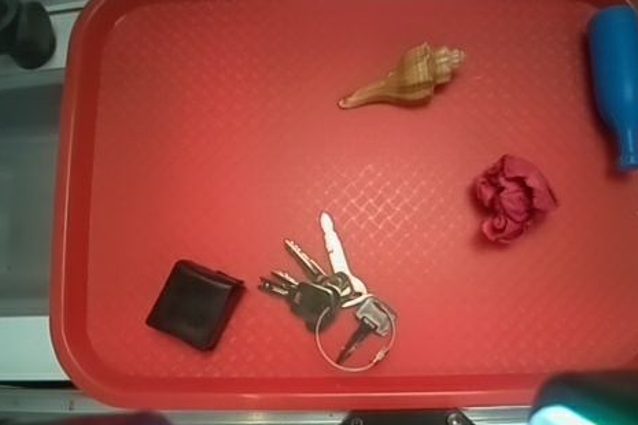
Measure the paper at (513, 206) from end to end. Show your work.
True size ≈ 4.5 cm
Opposite edges: (484, 170), (530, 226)
Apparent size = sqrt((530 - 484)^2 + (226 - 170)^2) = 72 px
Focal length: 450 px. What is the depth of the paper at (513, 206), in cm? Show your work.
Distance from the camera = focal length * true size / apparent size = 450 * 4.5 / 72 = 28.1 cm
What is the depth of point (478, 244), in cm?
29.9
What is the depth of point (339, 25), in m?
0.309
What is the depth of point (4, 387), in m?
0.286
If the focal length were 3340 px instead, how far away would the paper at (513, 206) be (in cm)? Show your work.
Distance from the camera = focal length * true size / apparent size = 3340 * 4.5 / 72 = 208.8 cm
